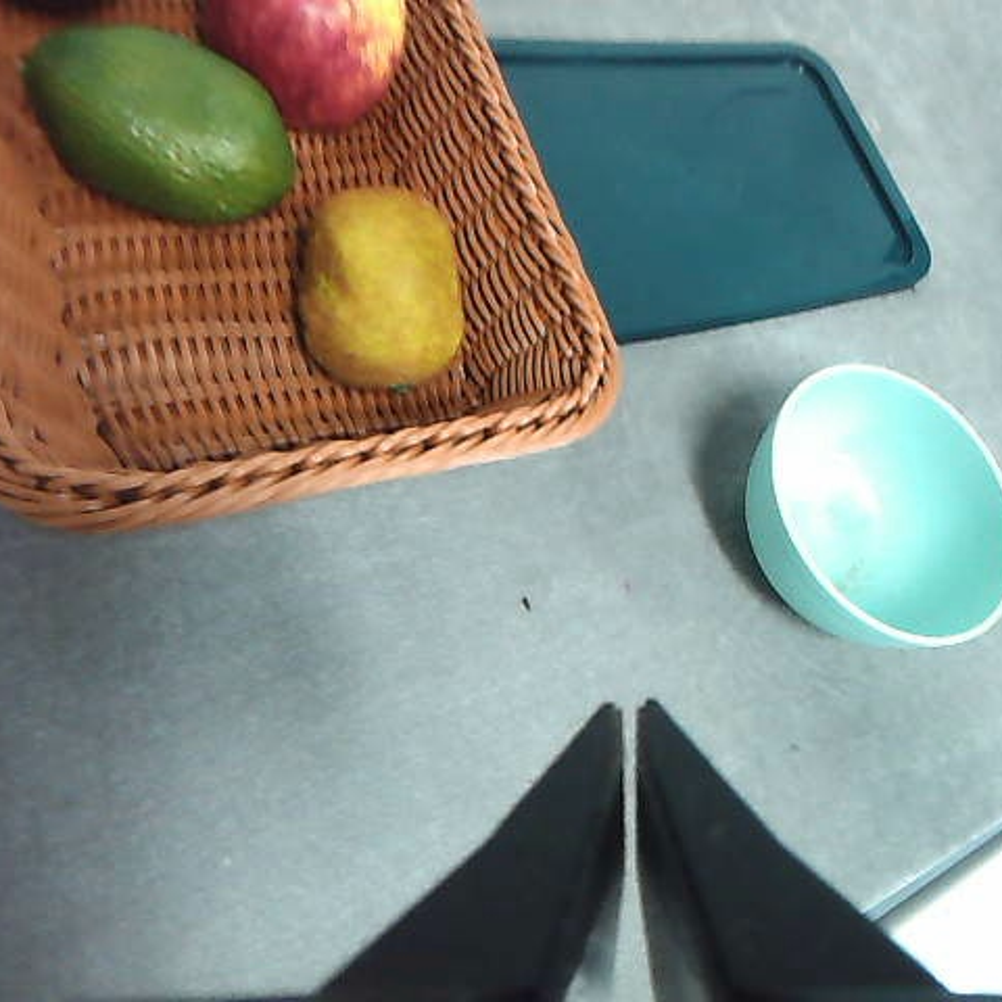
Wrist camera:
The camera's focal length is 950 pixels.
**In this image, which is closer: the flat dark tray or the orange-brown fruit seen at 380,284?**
The orange-brown fruit, by the look of it.

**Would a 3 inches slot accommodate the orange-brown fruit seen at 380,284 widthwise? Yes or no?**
Yes.

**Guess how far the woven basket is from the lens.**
Somewhere near 11.9 inches.

